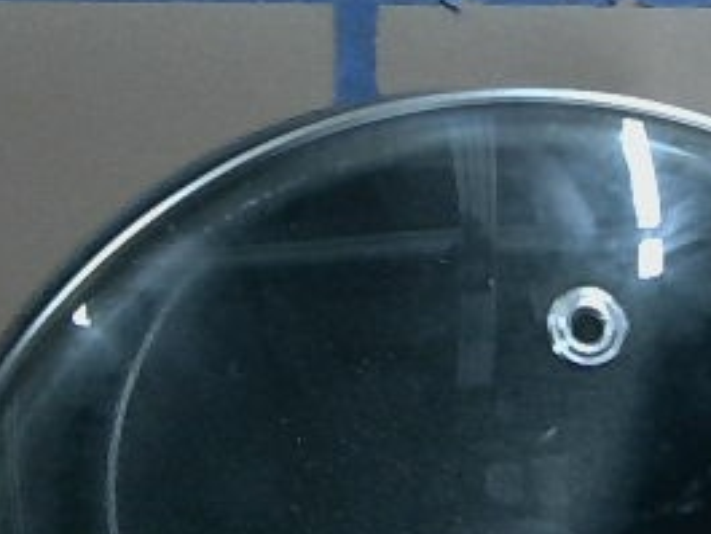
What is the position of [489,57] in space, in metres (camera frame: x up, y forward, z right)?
(0.048, 0.280, 0.030)

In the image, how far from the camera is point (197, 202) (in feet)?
0.716

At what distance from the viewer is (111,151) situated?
11.21 inches

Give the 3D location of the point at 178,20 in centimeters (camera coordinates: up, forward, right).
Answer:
(5.6, 28.1, -4.0)

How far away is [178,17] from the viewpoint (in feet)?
0.923

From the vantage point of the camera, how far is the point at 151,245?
8.63 inches

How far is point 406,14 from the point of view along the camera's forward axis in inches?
11.01

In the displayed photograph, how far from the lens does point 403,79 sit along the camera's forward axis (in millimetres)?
281

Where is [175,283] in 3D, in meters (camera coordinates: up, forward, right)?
(-0.003, 0.224, -0.031)

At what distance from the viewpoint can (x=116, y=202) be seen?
286mm

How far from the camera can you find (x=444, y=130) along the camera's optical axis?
21.8 centimetres

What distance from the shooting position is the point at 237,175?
0.713ft

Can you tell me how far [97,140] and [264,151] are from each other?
0.257 feet

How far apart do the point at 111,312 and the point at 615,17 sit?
0.436 ft
